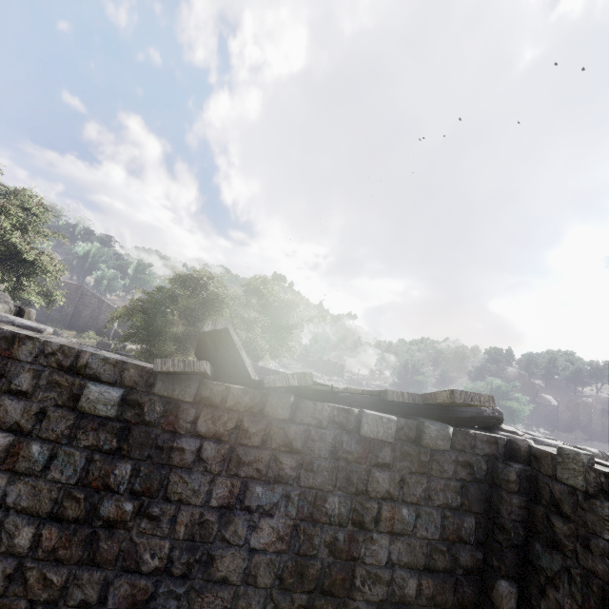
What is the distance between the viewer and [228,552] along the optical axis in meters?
3.99

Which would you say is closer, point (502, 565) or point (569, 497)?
point (569, 497)

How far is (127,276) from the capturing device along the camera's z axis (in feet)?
253

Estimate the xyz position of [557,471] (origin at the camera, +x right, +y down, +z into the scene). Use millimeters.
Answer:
(3484, 2303, 4199)

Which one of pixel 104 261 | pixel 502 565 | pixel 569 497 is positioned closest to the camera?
pixel 569 497

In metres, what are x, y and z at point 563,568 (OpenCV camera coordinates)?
(3.26, 3.32, 3.83)

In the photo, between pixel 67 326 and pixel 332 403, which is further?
pixel 67 326

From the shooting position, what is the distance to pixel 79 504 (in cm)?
377

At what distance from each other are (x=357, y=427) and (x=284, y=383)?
1407mm

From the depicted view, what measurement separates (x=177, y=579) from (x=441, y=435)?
405 centimetres

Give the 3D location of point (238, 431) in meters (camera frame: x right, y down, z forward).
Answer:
(-0.93, 1.78, 4.27)

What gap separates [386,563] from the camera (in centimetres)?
428

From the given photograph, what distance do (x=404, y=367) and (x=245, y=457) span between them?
73.5 m

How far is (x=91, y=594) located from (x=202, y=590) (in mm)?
1278

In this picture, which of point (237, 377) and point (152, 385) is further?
point (237, 377)

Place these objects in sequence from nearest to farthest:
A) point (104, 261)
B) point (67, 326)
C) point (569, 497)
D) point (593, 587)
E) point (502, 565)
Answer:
point (593, 587) → point (569, 497) → point (502, 565) → point (67, 326) → point (104, 261)

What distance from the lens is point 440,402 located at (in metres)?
4.72

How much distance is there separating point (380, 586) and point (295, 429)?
241 centimetres

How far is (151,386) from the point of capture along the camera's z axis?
4.16 m

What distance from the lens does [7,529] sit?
11.8 ft

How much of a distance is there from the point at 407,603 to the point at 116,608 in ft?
12.4

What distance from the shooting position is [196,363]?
3.98 metres

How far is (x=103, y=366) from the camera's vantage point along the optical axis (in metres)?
4.08
